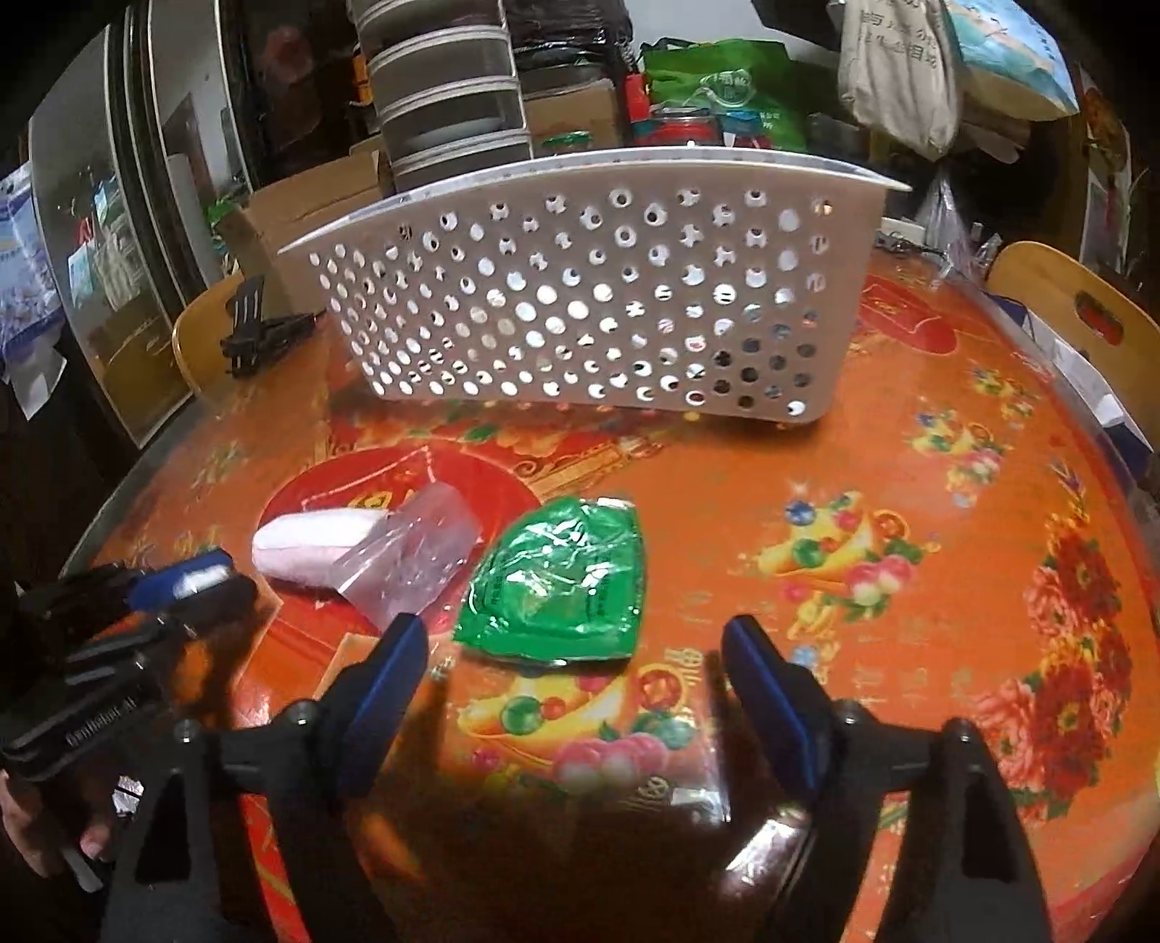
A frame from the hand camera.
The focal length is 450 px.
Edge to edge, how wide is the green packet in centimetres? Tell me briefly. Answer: About 5.7 centimetres across.
